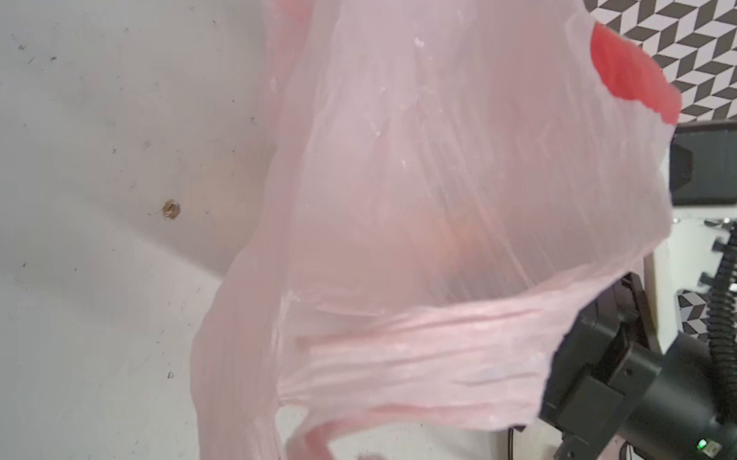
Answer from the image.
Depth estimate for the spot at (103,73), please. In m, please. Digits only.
0.276
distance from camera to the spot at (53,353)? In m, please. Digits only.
0.220
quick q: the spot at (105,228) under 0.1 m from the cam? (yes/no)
no
